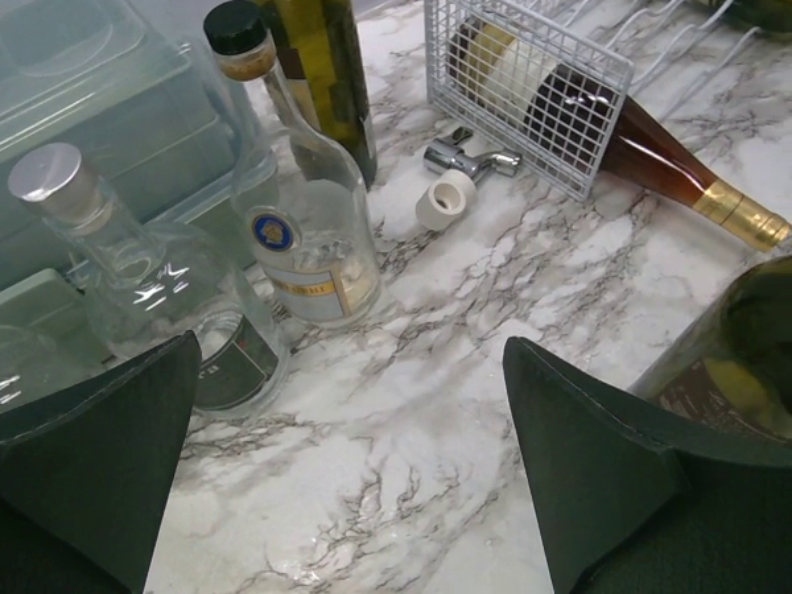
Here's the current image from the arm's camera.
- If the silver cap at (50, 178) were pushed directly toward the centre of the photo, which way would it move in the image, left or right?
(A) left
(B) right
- (B)
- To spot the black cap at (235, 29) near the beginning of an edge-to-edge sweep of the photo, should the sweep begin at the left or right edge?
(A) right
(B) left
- (B)
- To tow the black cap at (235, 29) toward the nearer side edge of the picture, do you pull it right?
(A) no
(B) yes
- (A)
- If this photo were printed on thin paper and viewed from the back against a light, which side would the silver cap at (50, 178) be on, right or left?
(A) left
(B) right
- (B)
